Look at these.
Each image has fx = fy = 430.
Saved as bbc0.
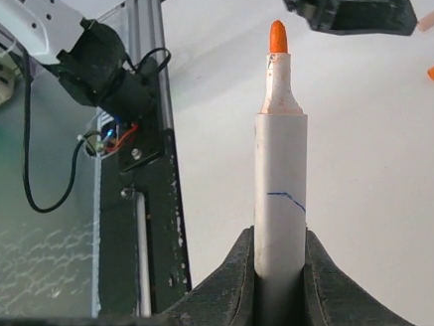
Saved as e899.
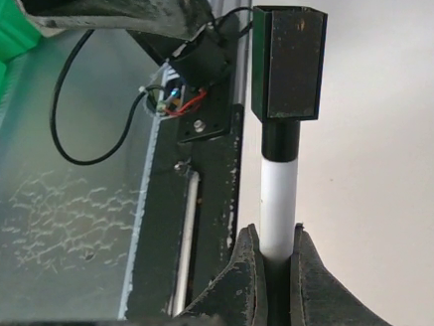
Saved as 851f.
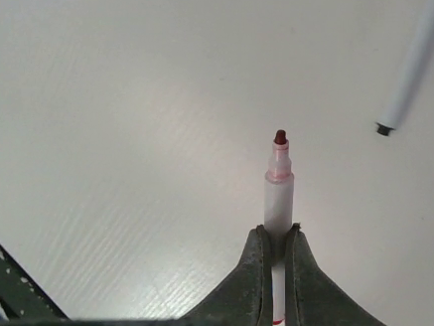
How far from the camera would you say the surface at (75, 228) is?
about 34.2 cm
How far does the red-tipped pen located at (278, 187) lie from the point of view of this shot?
about 12.3 cm
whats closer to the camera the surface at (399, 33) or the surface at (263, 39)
the surface at (399, 33)
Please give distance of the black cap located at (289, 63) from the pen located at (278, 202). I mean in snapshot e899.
about 3.4 cm
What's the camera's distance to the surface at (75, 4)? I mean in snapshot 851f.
about 29.9 cm
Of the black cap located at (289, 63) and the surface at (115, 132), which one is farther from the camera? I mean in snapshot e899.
the surface at (115, 132)
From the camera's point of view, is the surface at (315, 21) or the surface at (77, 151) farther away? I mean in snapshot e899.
the surface at (77, 151)
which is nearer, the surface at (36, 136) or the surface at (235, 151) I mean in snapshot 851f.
the surface at (235, 151)
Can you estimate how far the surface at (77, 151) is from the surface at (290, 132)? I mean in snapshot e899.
about 58.6 cm
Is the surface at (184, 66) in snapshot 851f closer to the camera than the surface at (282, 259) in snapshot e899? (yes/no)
no
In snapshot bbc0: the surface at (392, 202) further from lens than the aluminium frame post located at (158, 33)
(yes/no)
no
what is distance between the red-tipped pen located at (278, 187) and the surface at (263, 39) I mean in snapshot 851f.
about 13.9 cm
